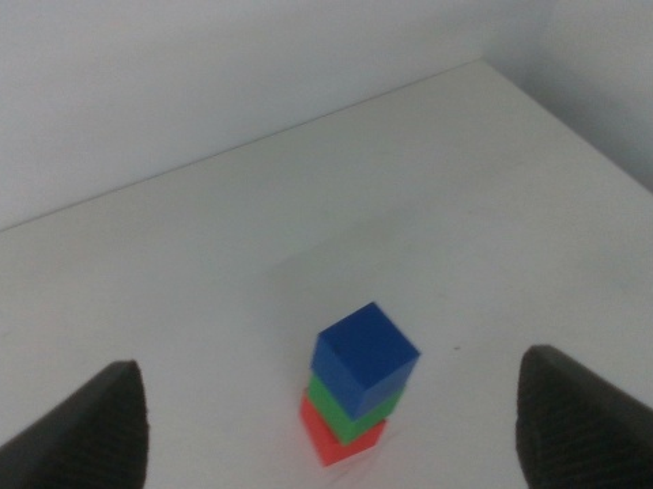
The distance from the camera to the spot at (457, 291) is 65 centimeters.
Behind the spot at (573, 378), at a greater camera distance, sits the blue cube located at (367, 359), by 30 centimeters.
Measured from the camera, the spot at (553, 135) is 83 centimeters away.
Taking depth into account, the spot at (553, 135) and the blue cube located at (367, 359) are 56 centimeters apart.
